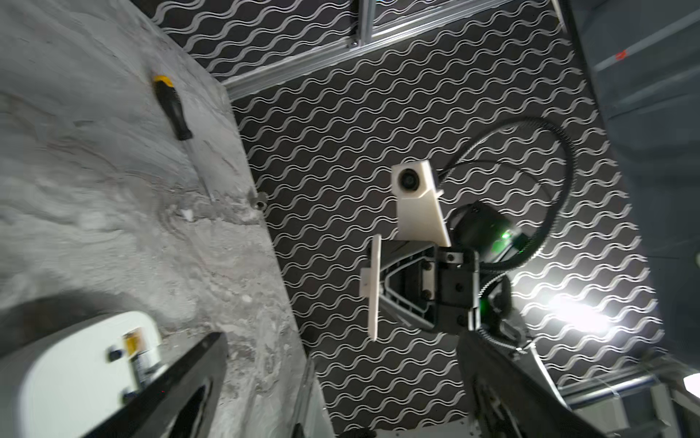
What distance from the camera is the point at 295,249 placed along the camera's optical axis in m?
0.693

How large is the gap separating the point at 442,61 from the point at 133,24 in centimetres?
69.3

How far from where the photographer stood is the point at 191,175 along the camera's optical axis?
38.1 centimetres

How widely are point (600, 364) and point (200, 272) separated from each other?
100.4cm

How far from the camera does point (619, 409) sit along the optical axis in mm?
675

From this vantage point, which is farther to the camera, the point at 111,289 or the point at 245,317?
the point at 245,317

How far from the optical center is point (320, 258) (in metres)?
0.693

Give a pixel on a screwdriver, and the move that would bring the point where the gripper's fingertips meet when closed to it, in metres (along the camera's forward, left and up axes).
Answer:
(172, 108), offset (0.263, 0.251, 0.186)

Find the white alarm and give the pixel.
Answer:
(68, 375)

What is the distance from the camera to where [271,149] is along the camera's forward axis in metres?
0.701

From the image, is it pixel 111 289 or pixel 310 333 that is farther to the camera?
pixel 310 333

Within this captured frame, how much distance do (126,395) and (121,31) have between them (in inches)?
15.39

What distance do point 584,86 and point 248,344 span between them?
3.417 feet

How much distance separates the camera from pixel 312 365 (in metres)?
0.674

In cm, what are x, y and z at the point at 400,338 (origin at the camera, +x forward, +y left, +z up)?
(69.1, -15.7, -34.5)

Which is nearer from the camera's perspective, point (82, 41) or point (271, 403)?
point (82, 41)

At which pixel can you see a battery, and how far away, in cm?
(136,349), 18.5 cm

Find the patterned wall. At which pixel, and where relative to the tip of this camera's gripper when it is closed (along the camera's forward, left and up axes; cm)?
(340,113), offset (60.6, 1.1, 30.2)

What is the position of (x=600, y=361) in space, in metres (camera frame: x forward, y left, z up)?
(0.666, -0.698, -0.392)

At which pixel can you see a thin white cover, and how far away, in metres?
[374, 288], 0.168 metres

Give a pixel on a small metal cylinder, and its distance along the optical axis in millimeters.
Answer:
(260,199), 585 millimeters

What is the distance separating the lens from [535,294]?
670 mm

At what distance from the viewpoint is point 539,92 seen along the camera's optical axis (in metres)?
0.694
